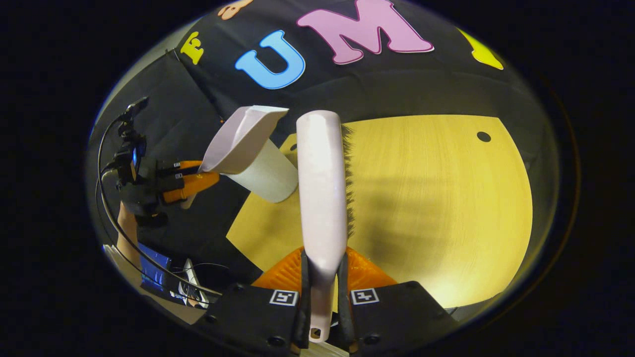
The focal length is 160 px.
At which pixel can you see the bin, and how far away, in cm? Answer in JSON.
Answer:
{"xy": [268, 173], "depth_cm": 45.9}

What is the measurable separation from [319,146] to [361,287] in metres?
0.106

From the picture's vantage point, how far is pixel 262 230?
0.527 m

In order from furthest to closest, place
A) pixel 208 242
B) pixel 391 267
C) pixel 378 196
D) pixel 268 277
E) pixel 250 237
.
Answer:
1. pixel 208 242
2. pixel 250 237
3. pixel 378 196
4. pixel 391 267
5. pixel 268 277

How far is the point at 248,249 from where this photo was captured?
1.661ft

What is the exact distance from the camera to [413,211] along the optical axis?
1.043 feet

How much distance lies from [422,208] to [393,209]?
7.5 cm

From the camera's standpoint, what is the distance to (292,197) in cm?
54.8

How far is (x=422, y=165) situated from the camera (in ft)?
1.191

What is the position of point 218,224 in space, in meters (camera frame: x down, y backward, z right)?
(0.327, -0.902, -0.689)

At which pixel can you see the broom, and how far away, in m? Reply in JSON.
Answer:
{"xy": [322, 188], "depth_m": 0.106}

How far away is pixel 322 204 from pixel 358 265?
59 mm

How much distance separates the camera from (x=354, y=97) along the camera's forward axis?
51.3 centimetres

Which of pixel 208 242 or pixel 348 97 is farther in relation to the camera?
pixel 208 242

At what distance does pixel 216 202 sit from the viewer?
87.1 cm

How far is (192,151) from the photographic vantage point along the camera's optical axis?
26.86 inches

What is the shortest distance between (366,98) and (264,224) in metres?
0.653

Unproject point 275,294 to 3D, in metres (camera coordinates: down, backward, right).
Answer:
(0.066, -0.060, -0.022)

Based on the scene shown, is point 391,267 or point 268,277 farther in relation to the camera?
point 391,267
